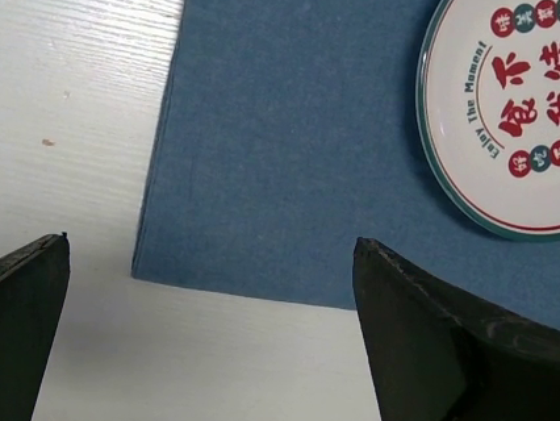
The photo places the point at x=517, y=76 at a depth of fourteen inches.
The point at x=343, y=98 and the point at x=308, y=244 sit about four inches from each other.
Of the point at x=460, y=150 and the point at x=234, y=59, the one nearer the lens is the point at x=234, y=59.
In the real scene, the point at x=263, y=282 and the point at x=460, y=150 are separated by six inches, point to point.
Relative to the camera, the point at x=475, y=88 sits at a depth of fourteen inches.
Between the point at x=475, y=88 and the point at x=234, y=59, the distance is six inches.
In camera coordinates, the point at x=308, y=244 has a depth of thirteen inches.
